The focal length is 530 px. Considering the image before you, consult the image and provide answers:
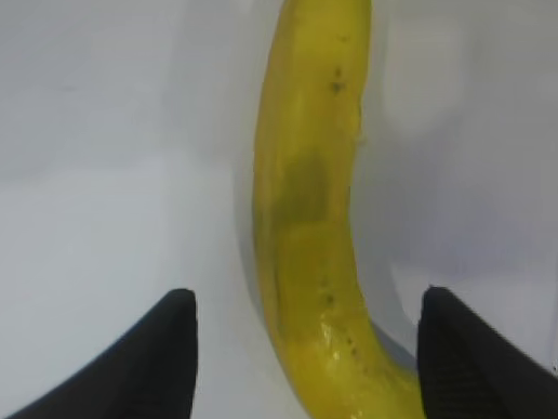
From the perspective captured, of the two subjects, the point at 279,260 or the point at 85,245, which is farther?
the point at 85,245

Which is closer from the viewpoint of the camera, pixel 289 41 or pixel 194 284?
pixel 289 41

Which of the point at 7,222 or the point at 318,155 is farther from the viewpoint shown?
the point at 7,222

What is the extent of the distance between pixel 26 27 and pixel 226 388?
0.15 meters

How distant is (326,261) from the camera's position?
0.17 m

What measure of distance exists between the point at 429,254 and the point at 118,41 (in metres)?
0.14

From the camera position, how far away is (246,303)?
20.5 centimetres

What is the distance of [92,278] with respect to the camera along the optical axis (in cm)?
19.8

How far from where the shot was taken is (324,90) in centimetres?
16.7

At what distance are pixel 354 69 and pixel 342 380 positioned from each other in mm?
100

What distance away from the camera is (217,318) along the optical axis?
20.4cm

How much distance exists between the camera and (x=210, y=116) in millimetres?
197

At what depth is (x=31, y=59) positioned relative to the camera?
7.42 inches

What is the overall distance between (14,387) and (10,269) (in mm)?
42

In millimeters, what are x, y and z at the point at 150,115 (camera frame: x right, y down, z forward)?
(-47, -34, 195)

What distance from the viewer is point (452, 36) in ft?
0.68

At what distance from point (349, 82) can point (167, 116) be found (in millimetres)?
69

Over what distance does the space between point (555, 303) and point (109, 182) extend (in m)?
0.18

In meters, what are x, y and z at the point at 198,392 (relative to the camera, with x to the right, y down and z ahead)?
(-0.030, 0.069, 0.206)

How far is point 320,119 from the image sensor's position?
0.17 meters

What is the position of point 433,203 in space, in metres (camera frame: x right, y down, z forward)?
(0.062, -0.003, 0.211)
